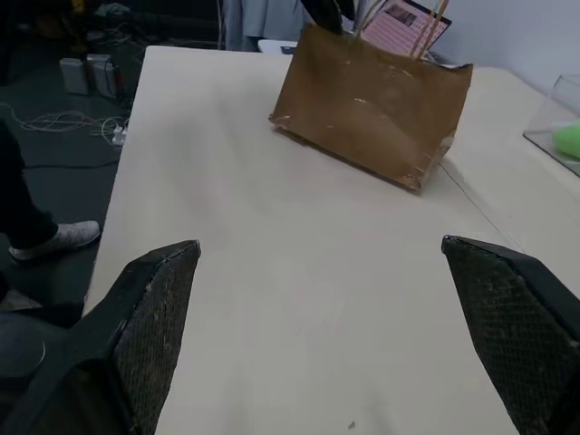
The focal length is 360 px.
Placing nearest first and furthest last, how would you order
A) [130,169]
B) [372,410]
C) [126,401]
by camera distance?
[126,401] → [372,410] → [130,169]

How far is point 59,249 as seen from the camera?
115.8 centimetres

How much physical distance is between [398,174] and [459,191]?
7.9 centimetres

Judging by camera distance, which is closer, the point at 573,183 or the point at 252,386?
the point at 252,386

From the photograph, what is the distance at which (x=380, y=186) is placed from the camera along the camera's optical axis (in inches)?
15.78

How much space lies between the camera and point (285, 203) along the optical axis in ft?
1.166

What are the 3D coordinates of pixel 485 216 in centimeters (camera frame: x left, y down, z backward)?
(-21.7, -0.1, -38.5)

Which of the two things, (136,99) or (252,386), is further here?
(136,99)

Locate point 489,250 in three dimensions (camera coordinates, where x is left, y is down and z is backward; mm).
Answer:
(-48, 8, -83)

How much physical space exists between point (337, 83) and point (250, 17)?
3.805 ft

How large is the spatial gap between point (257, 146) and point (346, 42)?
152mm

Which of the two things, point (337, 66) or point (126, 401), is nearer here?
point (126, 401)

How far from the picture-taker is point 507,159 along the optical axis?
0.485m

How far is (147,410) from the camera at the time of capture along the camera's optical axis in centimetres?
6.7

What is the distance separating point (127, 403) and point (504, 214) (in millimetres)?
428

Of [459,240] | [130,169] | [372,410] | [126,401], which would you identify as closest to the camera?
[126,401]

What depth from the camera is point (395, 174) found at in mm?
402

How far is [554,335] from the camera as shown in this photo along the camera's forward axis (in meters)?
0.061

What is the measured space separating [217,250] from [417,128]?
0.256 m

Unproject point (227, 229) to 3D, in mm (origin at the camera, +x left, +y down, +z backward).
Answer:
(51, 11, -318)

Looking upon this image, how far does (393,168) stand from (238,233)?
197mm

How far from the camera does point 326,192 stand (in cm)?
37.8

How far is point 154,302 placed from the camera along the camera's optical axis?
72 mm
